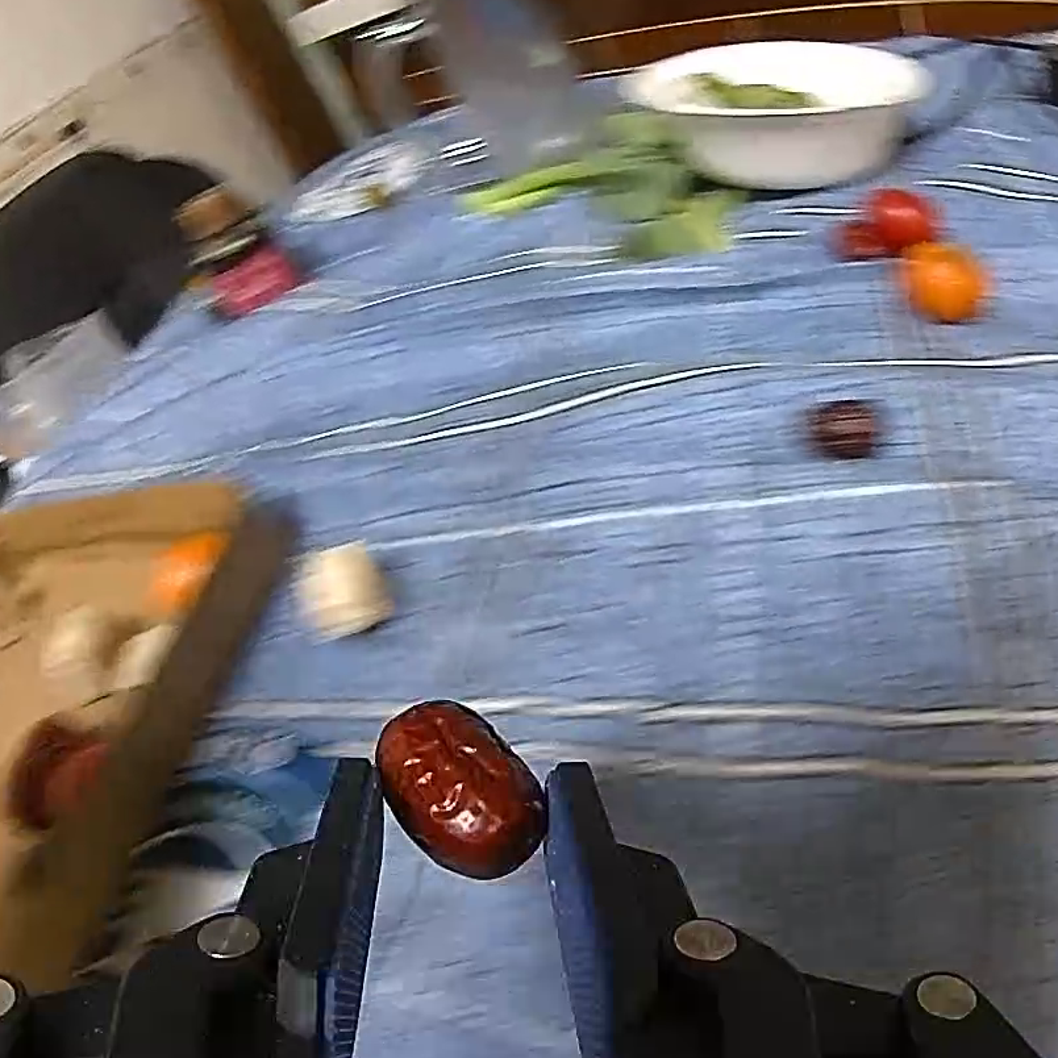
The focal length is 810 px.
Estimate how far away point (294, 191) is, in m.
0.67
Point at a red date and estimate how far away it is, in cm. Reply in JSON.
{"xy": [462, 807], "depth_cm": 10.9}
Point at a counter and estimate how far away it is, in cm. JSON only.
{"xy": [992, 586], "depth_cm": 17.9}
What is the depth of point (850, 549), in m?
0.21
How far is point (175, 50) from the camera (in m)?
1.38
